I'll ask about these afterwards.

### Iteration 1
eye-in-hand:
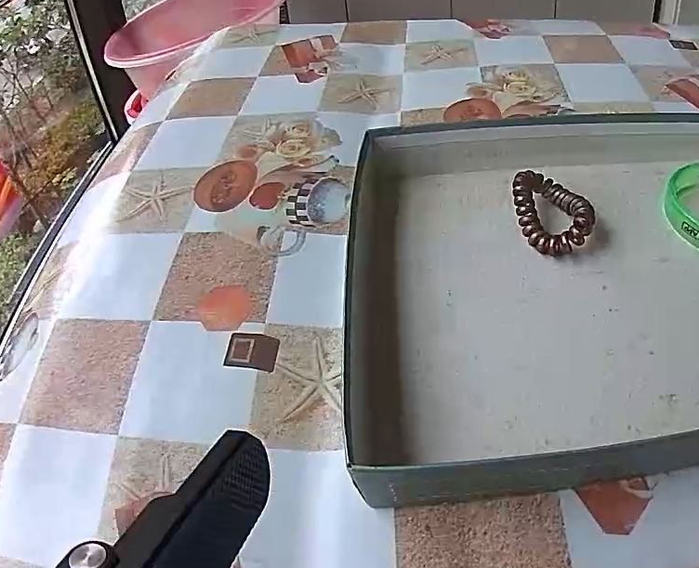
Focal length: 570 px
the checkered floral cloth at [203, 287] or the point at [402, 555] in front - the point at [402, 555]
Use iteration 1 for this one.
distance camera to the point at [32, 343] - 11 in
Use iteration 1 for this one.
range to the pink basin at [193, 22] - 46 in

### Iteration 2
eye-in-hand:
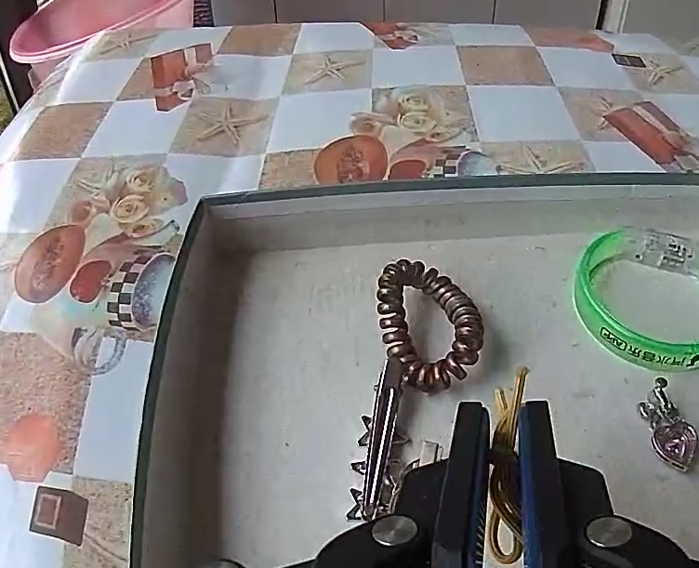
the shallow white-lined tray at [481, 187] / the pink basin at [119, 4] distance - 43 in
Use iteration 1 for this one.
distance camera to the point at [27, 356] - 11 in
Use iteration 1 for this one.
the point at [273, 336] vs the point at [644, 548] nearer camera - the point at [644, 548]
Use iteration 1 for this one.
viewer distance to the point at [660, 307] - 9 in
